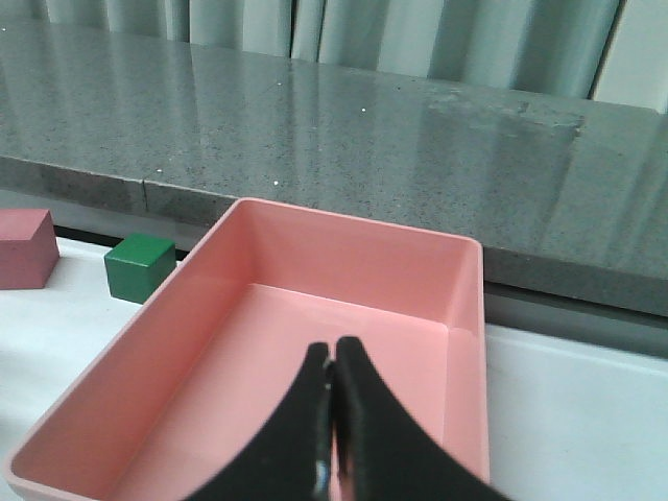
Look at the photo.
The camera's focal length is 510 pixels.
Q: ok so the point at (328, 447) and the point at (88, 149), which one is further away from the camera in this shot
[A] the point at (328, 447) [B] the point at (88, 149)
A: [B]
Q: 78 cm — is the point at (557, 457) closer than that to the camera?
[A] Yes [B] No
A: [A]
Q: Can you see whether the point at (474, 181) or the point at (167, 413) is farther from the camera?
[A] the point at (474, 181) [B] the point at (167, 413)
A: [A]
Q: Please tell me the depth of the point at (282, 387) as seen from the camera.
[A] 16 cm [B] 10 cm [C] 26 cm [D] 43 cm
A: [D]
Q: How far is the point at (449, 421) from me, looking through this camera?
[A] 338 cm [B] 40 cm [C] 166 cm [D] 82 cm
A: [B]
